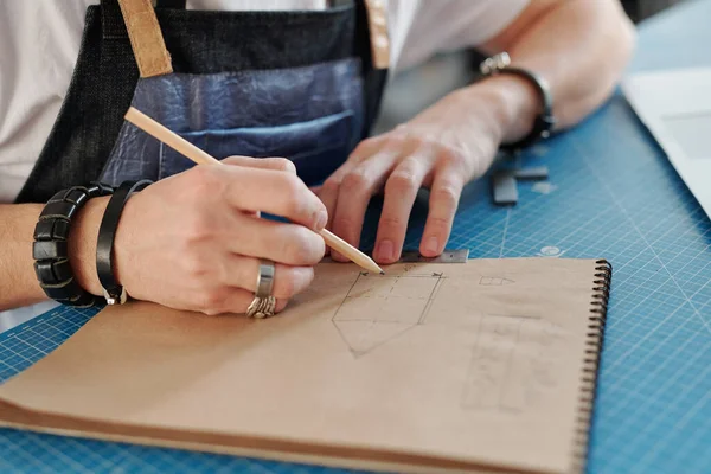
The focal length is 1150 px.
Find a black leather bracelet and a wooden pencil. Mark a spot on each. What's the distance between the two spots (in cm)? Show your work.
Black leather bracelet: at (58, 244), depth: about 66.6 cm
Wooden pencil: at (209, 159), depth: about 65.7 cm
Gap across the image: about 10.1 cm
Depth gap = 66.6 - 65.7 = 0.9 cm
Straight-line distance = sqrt(gap across the image^2 + depth gap^2) = sqrt(10.1^2 + 0.9^2) = 10.1 cm
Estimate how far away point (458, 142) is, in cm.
80.1
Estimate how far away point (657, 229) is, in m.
0.76
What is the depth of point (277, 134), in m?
0.82
